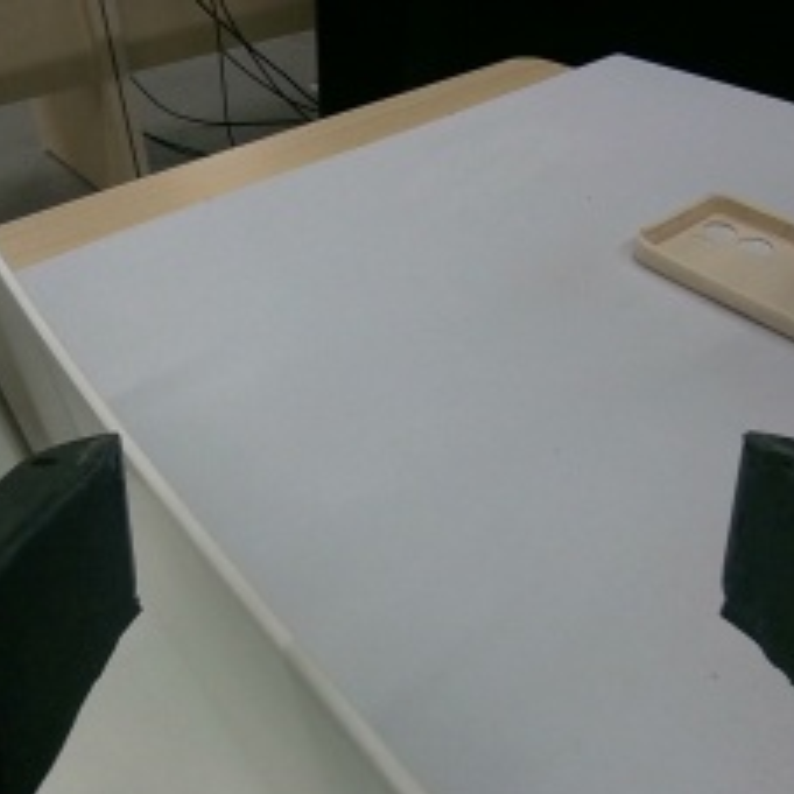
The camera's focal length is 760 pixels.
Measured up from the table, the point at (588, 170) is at 0.0 cm.
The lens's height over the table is 20.4 cm.
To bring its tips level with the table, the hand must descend 12.2 cm.
